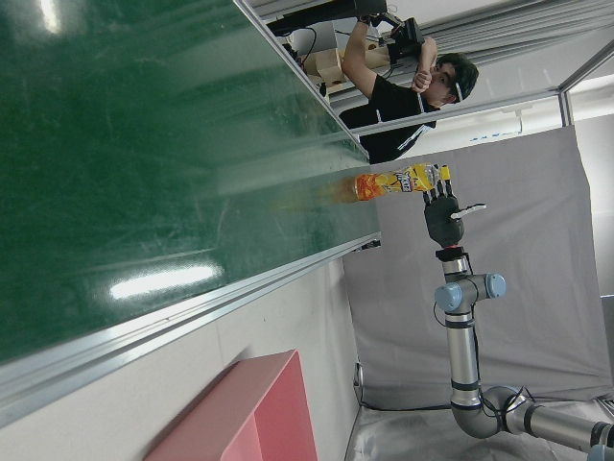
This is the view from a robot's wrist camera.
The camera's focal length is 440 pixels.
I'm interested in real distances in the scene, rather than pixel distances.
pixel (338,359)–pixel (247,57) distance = 121.0 centimetres
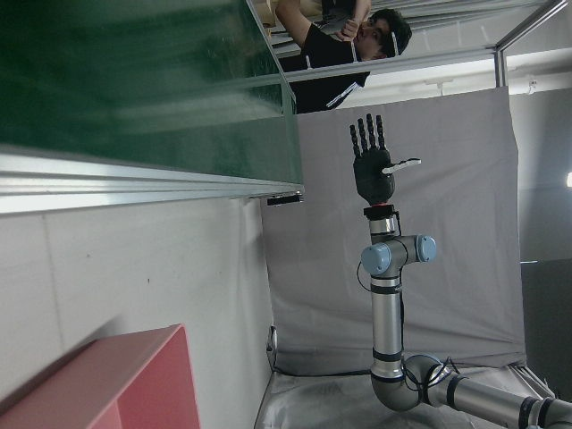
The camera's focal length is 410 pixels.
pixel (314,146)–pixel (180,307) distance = 90.7 centimetres
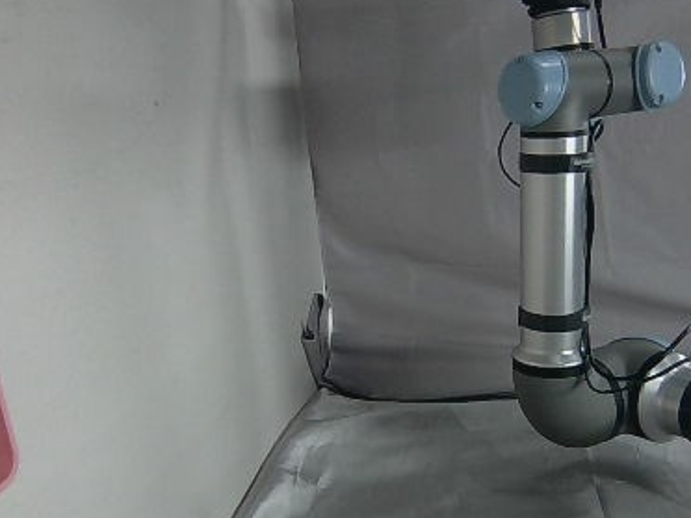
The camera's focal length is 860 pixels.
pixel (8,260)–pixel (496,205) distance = 93.5 centimetres
